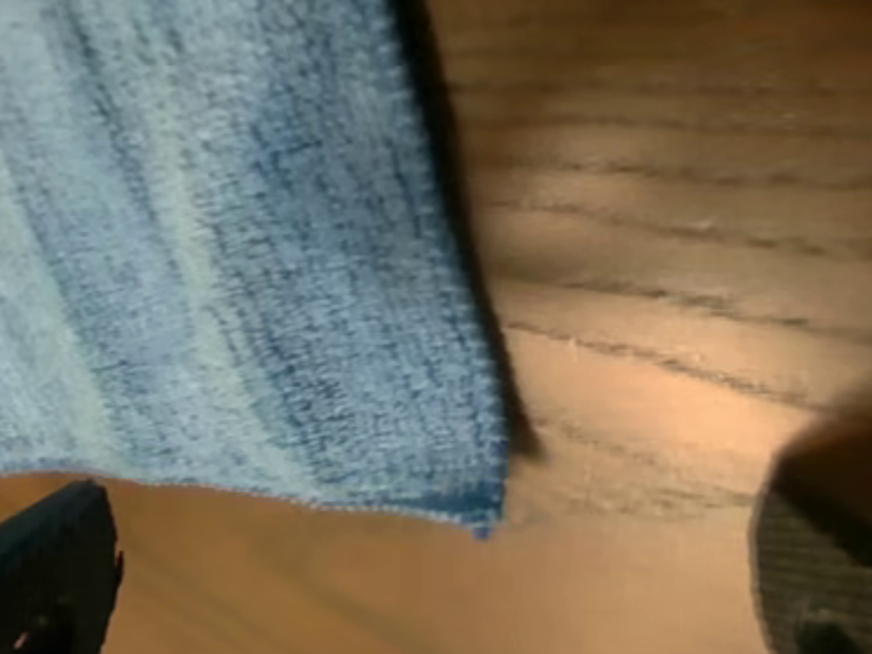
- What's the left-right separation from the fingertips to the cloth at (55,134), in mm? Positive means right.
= -71
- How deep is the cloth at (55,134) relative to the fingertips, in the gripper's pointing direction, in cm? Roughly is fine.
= 7
